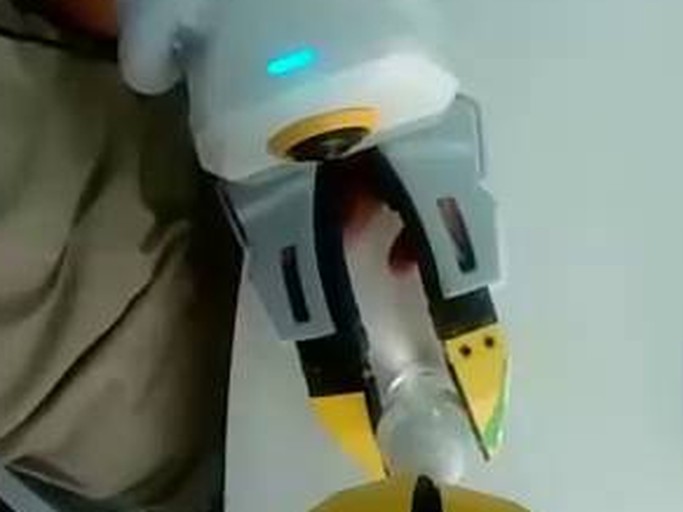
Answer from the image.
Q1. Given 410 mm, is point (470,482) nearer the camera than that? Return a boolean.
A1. True

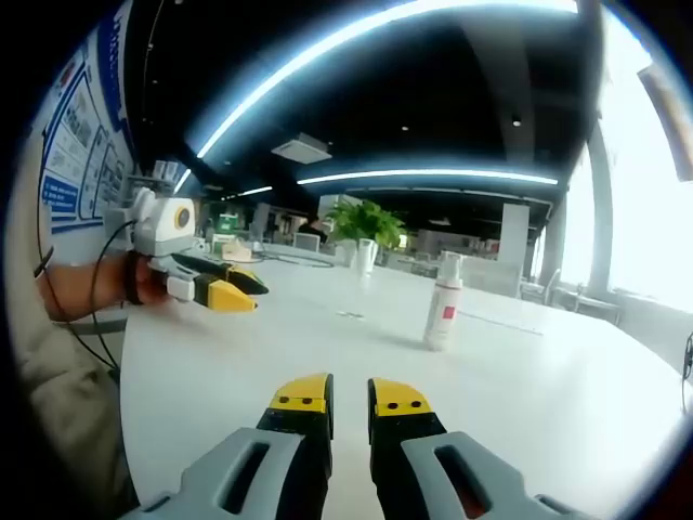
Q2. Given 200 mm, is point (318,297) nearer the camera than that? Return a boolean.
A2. False

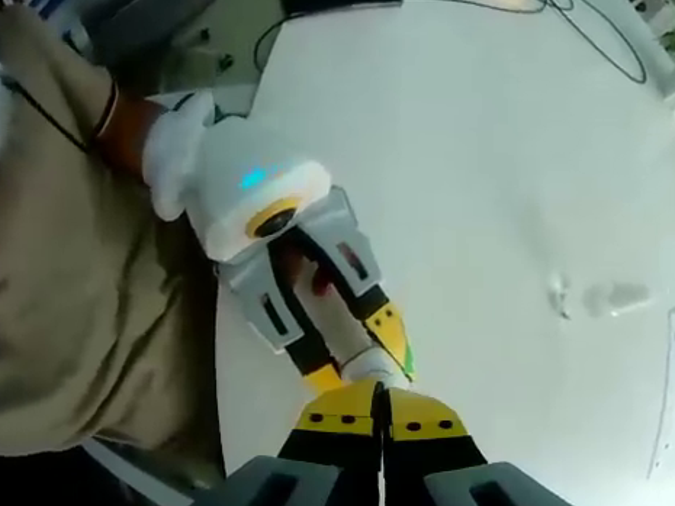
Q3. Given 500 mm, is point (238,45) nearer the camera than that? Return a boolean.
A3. False

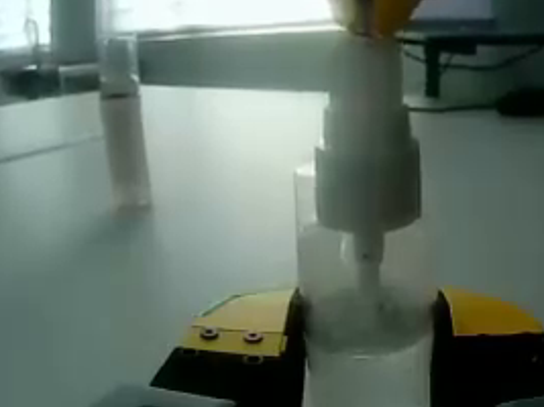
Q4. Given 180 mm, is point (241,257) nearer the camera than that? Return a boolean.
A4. False

